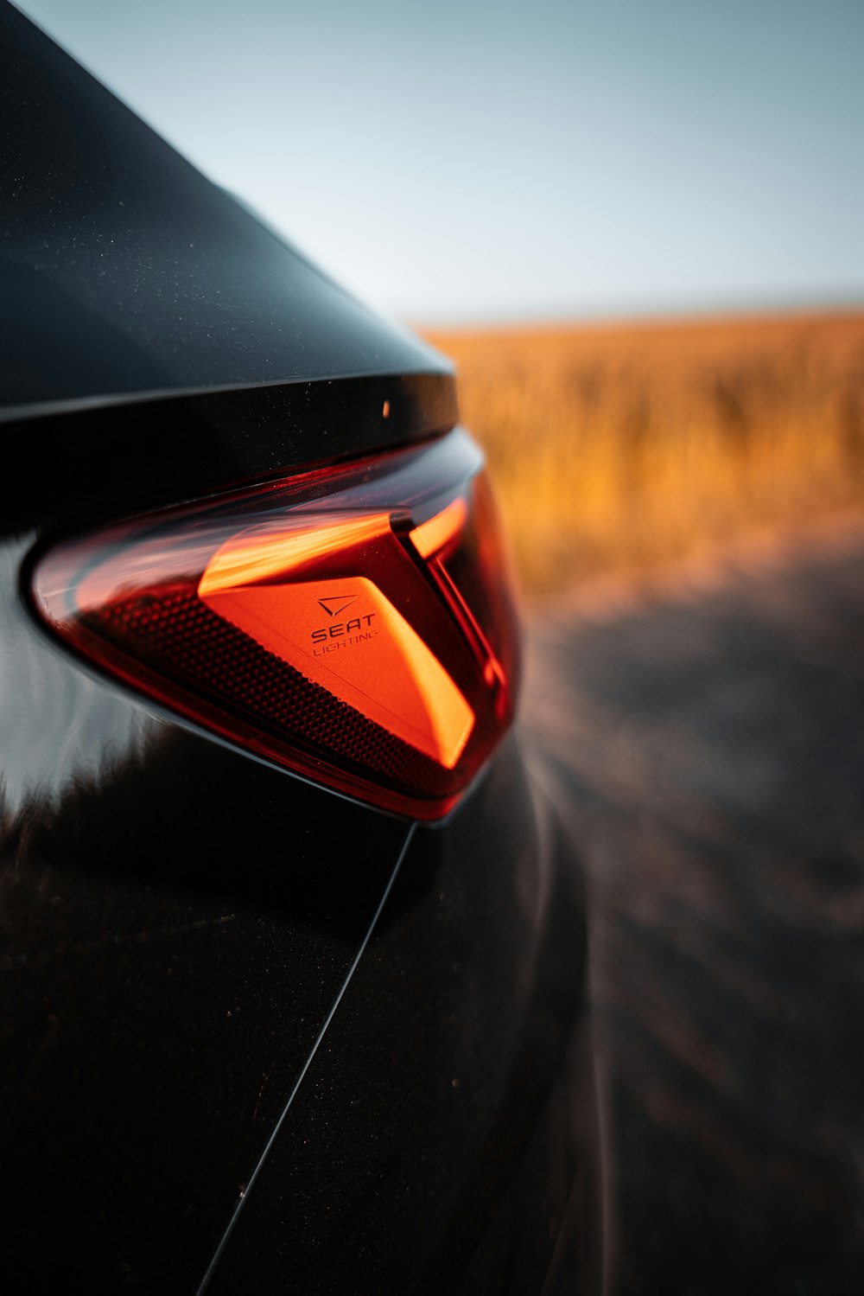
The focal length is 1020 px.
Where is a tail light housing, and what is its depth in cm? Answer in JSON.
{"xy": [316, 621], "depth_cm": 59.4}
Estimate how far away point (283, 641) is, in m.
0.58
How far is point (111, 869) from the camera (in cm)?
53.3
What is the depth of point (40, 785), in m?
0.52
